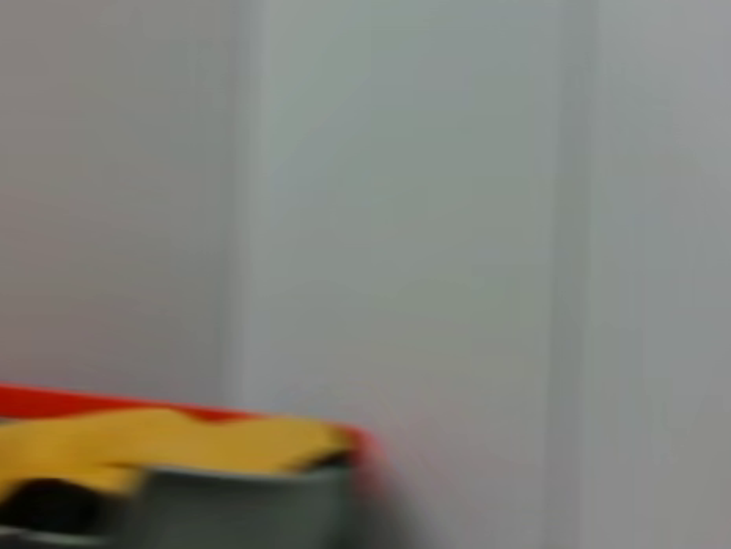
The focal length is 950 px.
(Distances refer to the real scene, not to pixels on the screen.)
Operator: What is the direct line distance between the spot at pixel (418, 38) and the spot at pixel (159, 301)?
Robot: ~289 millimeters.
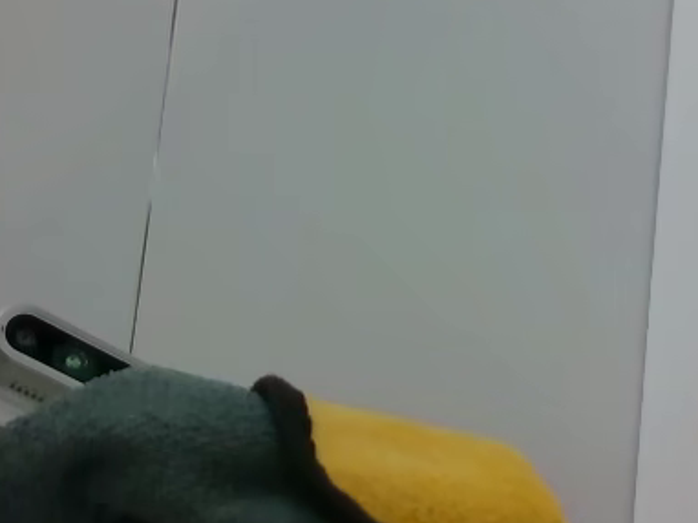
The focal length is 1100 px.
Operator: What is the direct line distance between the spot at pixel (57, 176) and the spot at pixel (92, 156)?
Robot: ~25 millimeters.
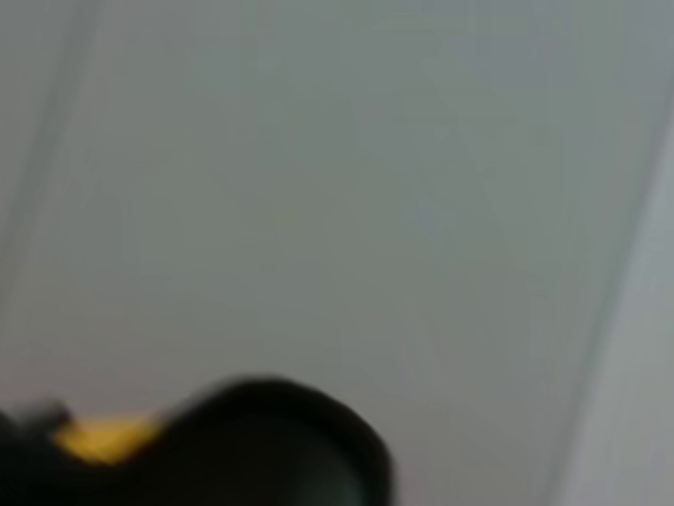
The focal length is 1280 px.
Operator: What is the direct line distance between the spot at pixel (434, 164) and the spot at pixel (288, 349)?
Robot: ~123 millimeters.
